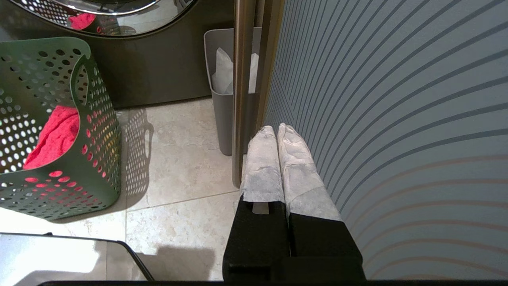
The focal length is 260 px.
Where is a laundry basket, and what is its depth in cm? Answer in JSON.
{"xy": [50, 76], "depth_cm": 70.2}
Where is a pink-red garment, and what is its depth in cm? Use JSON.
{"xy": [81, 20], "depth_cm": 63.3}
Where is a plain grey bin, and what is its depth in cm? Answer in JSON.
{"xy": [219, 37], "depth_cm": 72.6}
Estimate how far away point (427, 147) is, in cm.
17.3
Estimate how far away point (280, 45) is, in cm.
38.1
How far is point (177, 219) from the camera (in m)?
0.719
